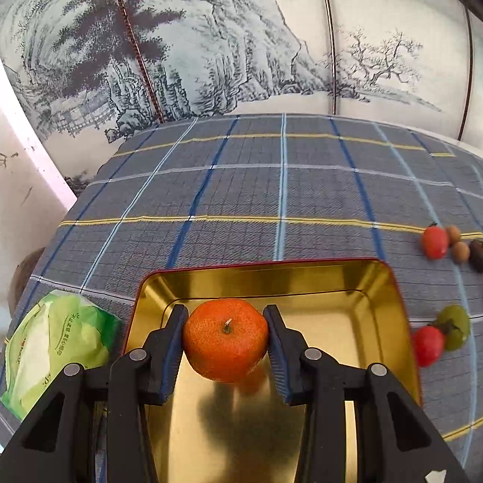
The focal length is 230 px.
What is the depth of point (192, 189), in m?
0.29
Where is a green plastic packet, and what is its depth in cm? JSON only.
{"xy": [53, 345], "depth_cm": 12.0}
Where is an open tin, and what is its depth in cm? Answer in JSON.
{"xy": [369, 319], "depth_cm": 14.6}
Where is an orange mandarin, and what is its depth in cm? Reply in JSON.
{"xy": [225, 340], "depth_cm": 8.8}
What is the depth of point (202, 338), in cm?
9.0
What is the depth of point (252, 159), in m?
0.32
